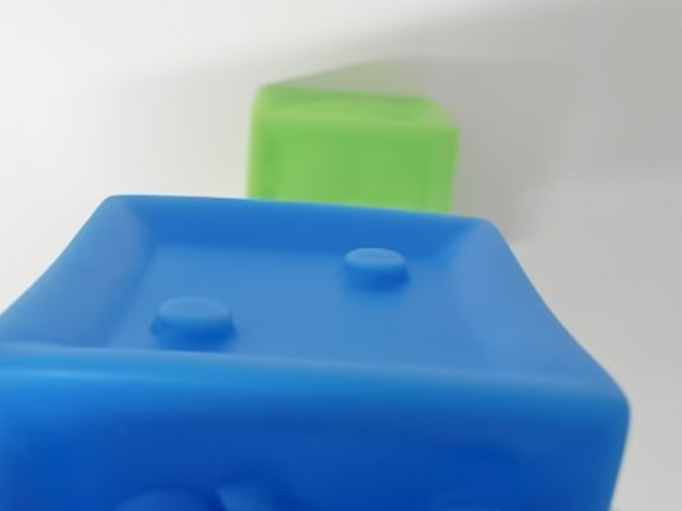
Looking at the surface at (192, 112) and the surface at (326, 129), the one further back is the surface at (192, 112).
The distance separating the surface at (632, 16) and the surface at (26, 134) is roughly 19 cm.
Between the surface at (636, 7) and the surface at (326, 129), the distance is 11 cm.
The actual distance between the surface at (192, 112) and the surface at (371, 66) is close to 6 cm.
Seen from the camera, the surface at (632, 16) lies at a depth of 25 cm.
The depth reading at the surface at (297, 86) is 25 cm.
